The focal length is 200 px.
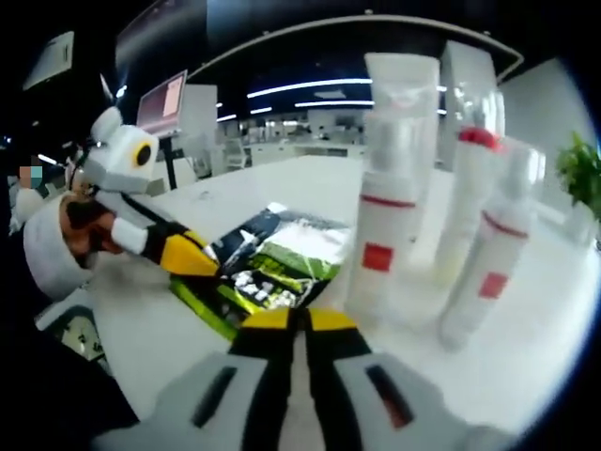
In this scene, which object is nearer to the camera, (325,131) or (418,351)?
(418,351)

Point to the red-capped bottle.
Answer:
[470, 202]

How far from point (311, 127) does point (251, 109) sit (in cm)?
184.9

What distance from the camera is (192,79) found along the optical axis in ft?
11.166

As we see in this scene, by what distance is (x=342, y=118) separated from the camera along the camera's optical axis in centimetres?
484.7

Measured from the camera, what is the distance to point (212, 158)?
11.570 ft

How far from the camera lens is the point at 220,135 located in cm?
372.2

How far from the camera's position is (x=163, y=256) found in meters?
0.129

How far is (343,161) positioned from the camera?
0.862 metres

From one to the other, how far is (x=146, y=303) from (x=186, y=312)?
48mm

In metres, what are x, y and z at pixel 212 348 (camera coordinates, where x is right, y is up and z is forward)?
(-0.056, -0.081, 0.099)

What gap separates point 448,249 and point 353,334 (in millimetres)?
101

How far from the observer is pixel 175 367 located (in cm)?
7.9

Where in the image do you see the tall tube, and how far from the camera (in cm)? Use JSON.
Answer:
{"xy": [404, 94], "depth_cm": 10.4}

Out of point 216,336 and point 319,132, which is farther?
point 319,132

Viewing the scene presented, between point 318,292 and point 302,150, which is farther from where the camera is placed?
point 302,150

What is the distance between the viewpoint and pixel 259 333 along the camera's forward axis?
0.267 ft

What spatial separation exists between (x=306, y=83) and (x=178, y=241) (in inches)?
213.13

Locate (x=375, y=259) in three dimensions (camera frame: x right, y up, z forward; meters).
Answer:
(0.037, -0.018, 0.092)
